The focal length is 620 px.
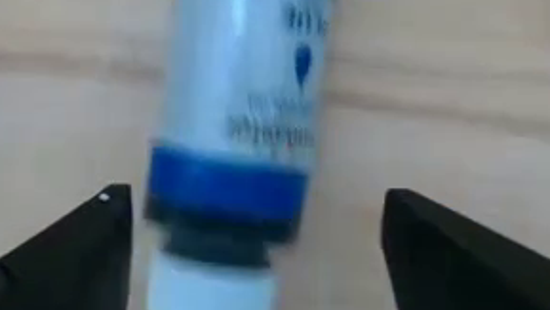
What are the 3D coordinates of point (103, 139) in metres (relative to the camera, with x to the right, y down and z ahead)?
(-0.043, -0.004, 0.150)

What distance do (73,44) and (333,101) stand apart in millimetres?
66

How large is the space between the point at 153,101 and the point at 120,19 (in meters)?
0.022

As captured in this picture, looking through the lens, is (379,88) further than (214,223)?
Yes

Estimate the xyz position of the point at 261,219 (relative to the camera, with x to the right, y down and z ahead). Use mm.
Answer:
(-3, 11, 112)

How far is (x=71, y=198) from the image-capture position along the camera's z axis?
152mm

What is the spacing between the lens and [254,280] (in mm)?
109

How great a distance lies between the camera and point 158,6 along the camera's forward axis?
0.485 feet

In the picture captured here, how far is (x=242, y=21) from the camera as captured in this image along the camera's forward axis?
108mm

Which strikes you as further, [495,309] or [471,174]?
[471,174]

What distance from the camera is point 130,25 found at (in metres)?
0.148

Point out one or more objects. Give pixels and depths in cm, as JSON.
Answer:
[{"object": "small blue-and-white bottle", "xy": [246, 88], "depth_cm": 10.9}]

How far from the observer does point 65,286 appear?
0.227ft

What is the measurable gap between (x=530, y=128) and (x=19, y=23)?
0.126 metres

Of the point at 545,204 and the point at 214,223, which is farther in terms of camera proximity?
the point at 545,204

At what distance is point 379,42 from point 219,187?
0.203ft

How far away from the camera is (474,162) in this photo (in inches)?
5.94

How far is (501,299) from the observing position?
76 mm
